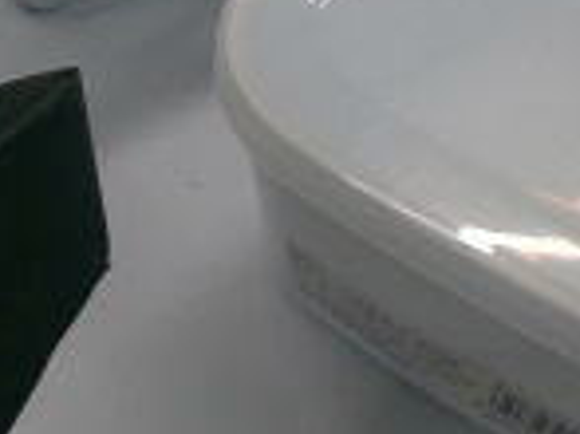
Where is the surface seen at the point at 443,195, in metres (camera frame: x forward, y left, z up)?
(0.113, -0.021, 0.003)

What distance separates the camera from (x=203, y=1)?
22.2cm

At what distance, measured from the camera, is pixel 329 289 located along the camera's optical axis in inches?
6.02

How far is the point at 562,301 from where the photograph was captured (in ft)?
0.345

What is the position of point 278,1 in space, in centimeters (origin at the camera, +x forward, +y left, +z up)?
(13.3, 0.2, 3.4)

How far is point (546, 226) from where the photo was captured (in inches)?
4.32

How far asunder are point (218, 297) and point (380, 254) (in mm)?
57

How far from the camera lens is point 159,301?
0.583 ft

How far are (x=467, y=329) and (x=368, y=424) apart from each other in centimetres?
4.1

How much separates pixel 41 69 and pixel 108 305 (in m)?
0.067

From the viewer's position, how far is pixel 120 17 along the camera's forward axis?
220mm

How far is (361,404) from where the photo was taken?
0.164 metres

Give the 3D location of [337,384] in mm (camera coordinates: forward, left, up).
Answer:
(166, -10, -31)

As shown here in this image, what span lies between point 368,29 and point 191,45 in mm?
91

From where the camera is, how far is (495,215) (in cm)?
11.1

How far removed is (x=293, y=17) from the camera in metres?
0.131

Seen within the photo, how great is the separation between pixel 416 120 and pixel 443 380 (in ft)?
0.166

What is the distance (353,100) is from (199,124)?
0.083 metres
